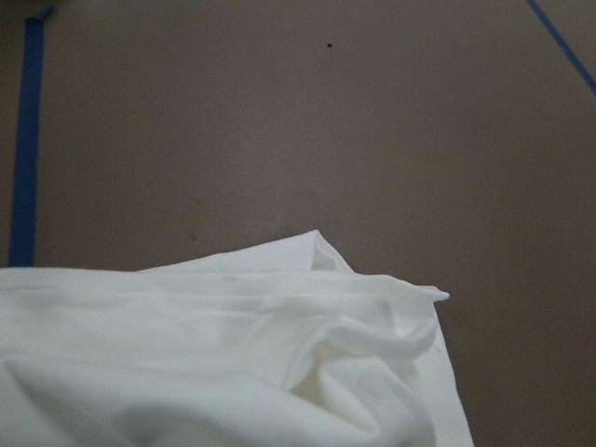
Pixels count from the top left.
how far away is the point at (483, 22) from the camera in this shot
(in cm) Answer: 36.2 cm.
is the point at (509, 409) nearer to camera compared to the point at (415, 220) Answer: Yes.
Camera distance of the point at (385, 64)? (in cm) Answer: 30.8 cm.
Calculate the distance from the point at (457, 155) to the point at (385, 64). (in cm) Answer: 8.7 cm.
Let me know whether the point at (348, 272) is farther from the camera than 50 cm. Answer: No.
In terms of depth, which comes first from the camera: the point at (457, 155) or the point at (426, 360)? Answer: The point at (426, 360).
